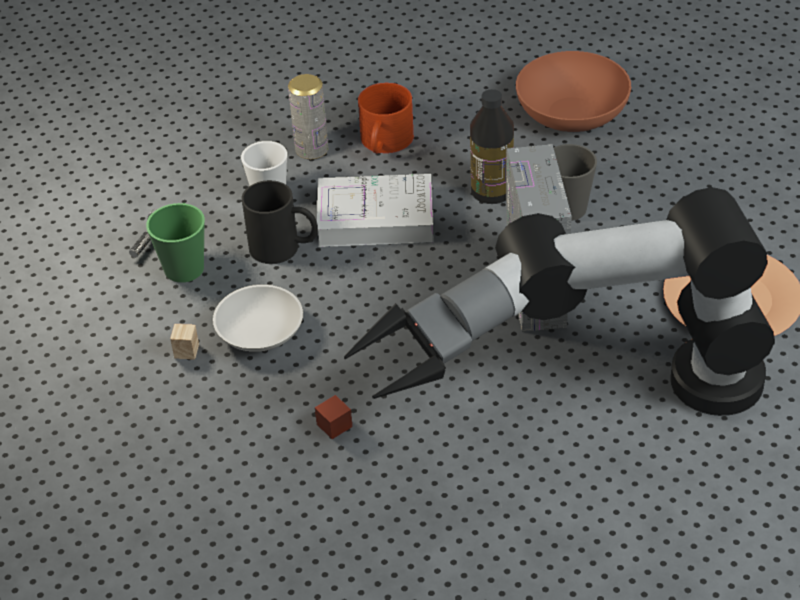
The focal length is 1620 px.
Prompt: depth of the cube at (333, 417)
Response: 2.13 meters, roughly.

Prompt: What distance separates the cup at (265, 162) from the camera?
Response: That's 2.49 meters.

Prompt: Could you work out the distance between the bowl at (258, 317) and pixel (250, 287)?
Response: About 0.05 meters apart.

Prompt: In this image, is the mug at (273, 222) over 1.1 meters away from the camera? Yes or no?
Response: yes

